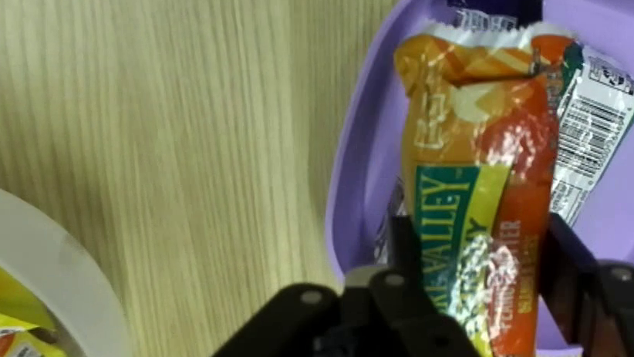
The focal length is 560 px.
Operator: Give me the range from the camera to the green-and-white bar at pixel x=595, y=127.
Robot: Around 9.2 in
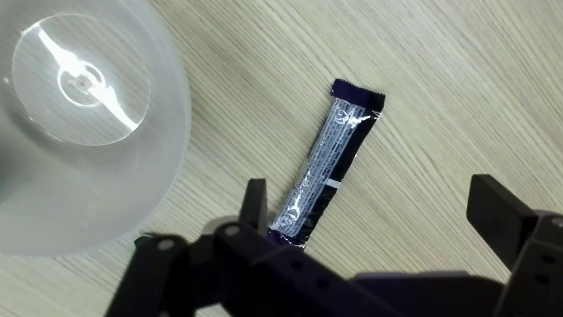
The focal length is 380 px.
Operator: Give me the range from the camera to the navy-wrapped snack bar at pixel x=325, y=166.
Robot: Around 12.3 in
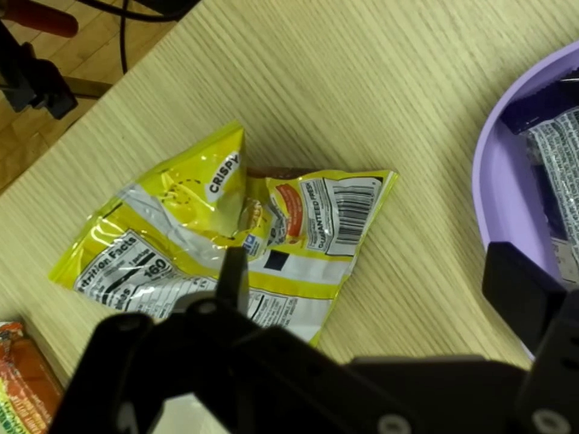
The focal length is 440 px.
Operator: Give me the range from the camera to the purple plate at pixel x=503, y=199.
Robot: Around 9.3 in
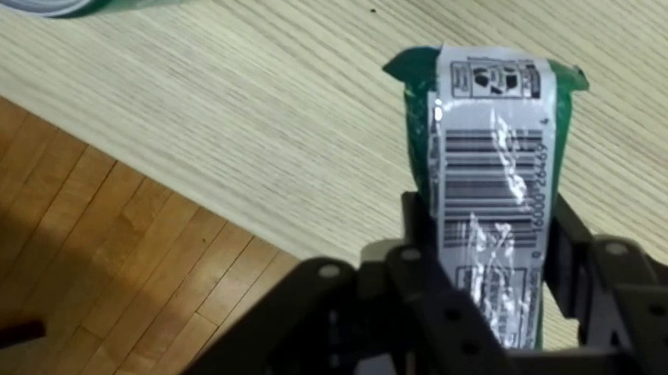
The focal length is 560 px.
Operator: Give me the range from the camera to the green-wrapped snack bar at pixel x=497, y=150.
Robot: Around 5.4 in
